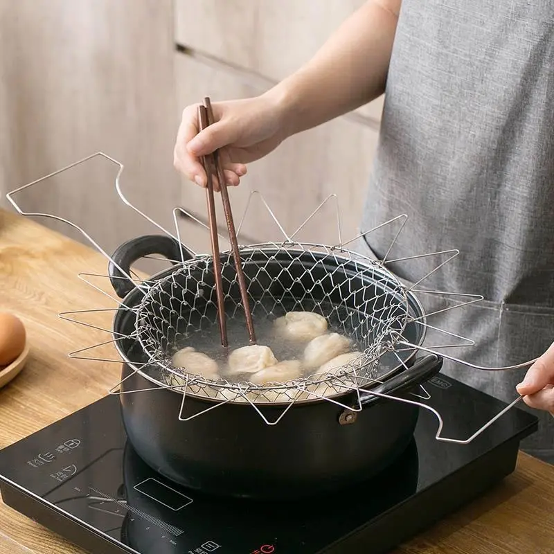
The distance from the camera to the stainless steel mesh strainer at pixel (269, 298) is 1161 millimetres.
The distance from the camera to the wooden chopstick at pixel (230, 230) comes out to 1116 millimetres.
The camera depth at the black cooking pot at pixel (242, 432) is 961 millimetres.
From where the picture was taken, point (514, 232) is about 1268 millimetres away.
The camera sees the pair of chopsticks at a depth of 1101 millimetres.
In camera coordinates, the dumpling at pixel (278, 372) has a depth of 1032 millimetres.
